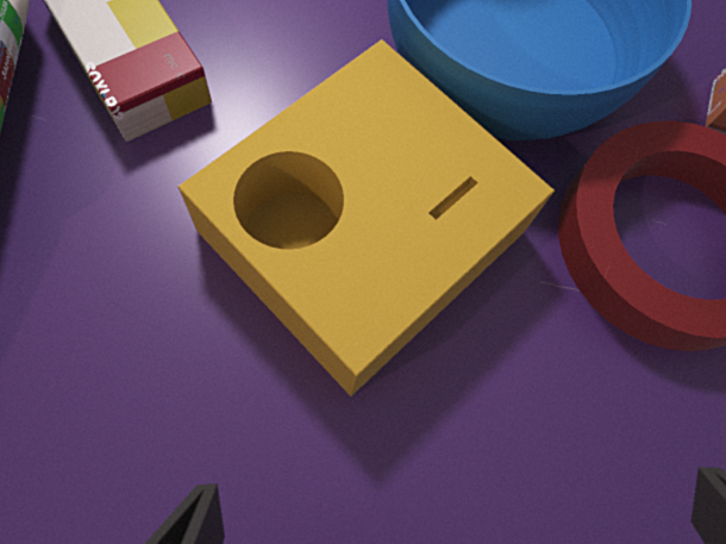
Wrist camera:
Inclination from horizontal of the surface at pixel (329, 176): 89°
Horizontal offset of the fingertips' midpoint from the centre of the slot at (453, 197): 12.5cm
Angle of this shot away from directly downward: 21°
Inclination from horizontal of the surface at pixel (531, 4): 0°
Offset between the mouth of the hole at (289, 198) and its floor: 3.7cm
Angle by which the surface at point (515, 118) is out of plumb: 7°
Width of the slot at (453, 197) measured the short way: 0.5cm
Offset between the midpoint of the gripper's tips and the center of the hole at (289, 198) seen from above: 12.4cm
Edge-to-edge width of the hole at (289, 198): 4.5cm
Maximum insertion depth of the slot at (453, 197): 0.5cm
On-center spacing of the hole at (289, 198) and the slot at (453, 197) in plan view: 6.8cm
